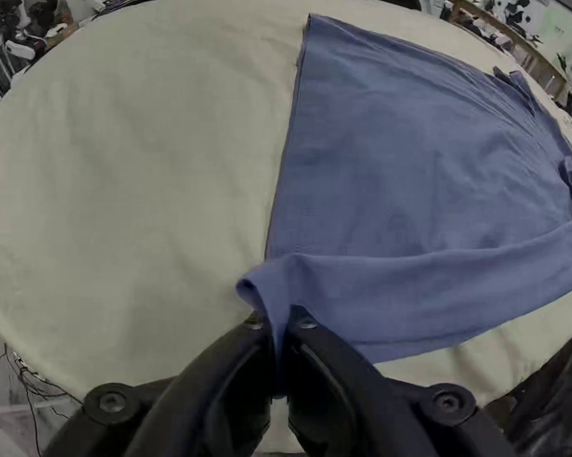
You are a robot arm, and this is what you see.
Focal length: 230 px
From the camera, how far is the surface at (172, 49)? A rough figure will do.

That's 8 inches.

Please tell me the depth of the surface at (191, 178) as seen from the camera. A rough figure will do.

5 inches, roughly.

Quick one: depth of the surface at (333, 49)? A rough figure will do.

9 inches, roughly.

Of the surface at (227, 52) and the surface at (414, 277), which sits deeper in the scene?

The surface at (227, 52), it's more distant.

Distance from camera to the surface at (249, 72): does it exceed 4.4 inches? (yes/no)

Yes.

